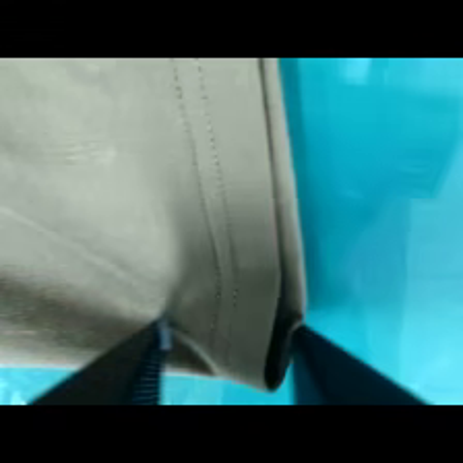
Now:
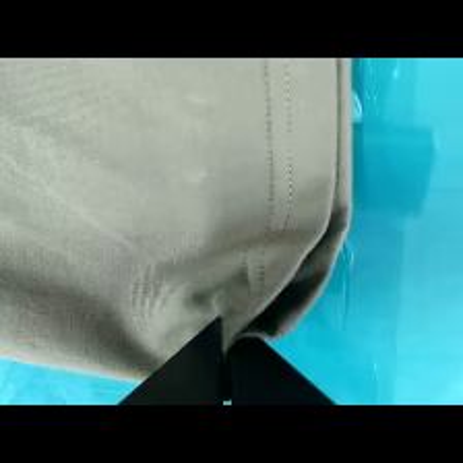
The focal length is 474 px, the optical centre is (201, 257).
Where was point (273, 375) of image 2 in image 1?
on the gripper
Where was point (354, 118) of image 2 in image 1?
moved
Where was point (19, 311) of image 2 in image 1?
out of view
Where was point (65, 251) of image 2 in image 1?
out of view
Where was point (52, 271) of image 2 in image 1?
out of view
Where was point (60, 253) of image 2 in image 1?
out of view
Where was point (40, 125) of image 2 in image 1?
out of view
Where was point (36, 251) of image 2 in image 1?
out of view
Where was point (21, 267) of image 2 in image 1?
out of view
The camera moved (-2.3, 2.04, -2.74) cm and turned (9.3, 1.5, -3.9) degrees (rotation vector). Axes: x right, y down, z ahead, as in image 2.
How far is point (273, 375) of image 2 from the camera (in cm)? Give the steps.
Match in image 1: it moves with the camera, so can't triangulate
Depth by eye ≈ 12.0 cm
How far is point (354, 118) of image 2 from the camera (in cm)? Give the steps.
Match in image 1: it moved, so can't triangulate
Depth by eye ≈ 14.4 cm
